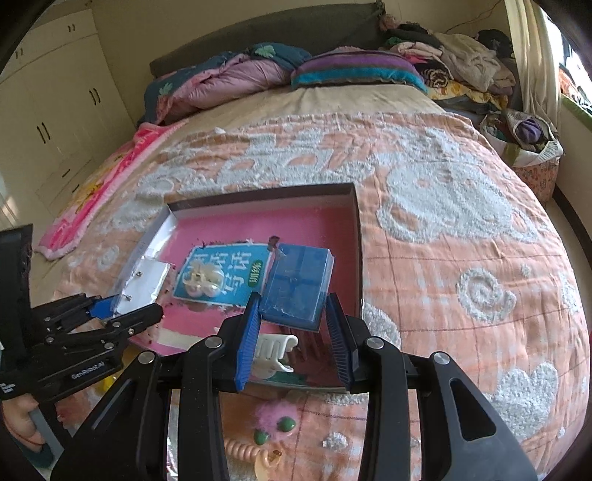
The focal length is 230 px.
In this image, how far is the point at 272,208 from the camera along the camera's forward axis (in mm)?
310

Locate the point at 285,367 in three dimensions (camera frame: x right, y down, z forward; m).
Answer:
(-0.007, 0.089, 0.141)

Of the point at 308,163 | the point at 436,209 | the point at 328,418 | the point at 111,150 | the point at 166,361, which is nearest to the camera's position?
the point at 166,361

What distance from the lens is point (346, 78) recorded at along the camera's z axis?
80.9 cm

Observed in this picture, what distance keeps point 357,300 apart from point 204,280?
6.13 inches

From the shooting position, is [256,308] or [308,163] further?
[308,163]

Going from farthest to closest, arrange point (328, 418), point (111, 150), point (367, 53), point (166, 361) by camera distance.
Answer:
point (111, 150)
point (367, 53)
point (328, 418)
point (166, 361)

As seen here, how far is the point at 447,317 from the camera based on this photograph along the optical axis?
16.9 cm

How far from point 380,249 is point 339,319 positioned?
0.545ft

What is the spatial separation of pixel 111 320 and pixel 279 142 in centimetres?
47.2

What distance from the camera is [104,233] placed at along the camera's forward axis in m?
0.41

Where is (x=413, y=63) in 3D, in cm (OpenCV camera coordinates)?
(68.6, -103.2, 89.4)

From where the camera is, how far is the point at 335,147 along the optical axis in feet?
1.39

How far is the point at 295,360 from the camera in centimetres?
17.3

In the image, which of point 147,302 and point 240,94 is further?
point 240,94

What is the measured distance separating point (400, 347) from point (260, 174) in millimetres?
352

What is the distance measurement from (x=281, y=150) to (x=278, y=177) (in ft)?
0.35

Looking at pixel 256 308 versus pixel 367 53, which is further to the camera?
pixel 367 53

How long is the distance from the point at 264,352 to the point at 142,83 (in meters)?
2.90

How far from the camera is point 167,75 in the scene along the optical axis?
3.168 ft

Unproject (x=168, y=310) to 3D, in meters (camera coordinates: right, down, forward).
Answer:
(-0.154, 0.084, 0.235)

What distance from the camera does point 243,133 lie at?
0.54 metres

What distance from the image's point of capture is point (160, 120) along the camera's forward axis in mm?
1027
